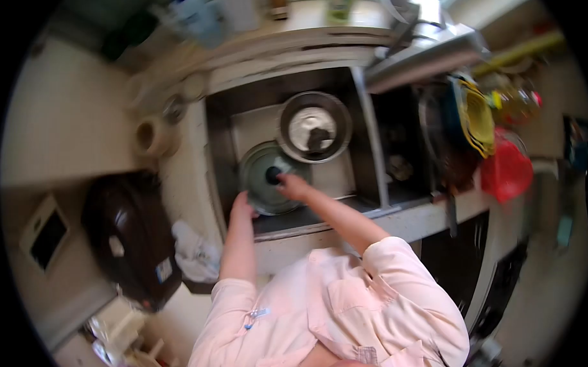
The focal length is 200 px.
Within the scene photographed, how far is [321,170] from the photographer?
854 millimetres

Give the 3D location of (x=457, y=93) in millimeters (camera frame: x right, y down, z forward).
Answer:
(404, -228, 322)

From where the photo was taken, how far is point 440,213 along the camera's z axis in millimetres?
462

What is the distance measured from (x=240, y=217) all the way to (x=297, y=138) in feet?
1.113

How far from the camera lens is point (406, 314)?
161 millimetres

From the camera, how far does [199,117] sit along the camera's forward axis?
0.453 m

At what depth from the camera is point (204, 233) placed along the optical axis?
18.65 inches

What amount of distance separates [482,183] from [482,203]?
74 millimetres

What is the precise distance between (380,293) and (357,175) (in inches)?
18.09

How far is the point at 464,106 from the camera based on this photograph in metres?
0.324

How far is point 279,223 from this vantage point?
64.8 cm

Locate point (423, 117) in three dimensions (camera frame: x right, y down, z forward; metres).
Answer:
(0.322, -0.167, 0.397)

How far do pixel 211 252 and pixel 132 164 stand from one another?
30.8 cm

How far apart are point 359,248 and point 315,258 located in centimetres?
9.3

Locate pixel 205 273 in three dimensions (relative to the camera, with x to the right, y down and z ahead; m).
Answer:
(-0.228, 0.228, 0.427)

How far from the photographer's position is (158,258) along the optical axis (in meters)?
0.357

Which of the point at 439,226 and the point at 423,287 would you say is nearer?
the point at 423,287

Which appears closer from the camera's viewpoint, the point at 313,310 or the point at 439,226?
the point at 313,310

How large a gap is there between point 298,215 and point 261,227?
13.6 centimetres

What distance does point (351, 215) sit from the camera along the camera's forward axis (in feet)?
1.212
